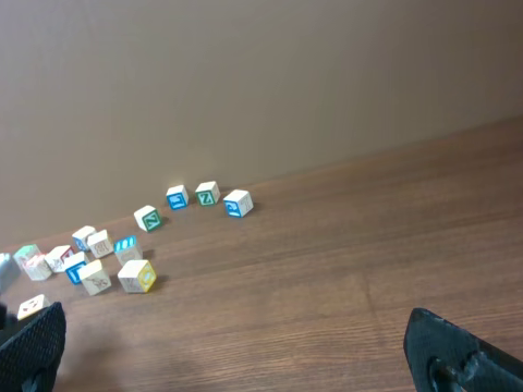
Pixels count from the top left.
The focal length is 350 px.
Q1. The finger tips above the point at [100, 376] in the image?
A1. Yes.

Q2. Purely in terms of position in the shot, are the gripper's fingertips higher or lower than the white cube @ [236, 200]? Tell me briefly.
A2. In the shot, the gripper's fingertips appear lower than the white cube @ [236, 200].

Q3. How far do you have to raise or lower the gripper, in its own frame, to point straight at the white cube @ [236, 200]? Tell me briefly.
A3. Move 6.1 inches down.

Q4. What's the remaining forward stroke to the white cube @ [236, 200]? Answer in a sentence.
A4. Ignoring sideways offset, the white cube @ [236, 200] is ahead of the fingertips along the gripper's pointing direction by 15.9 inches.

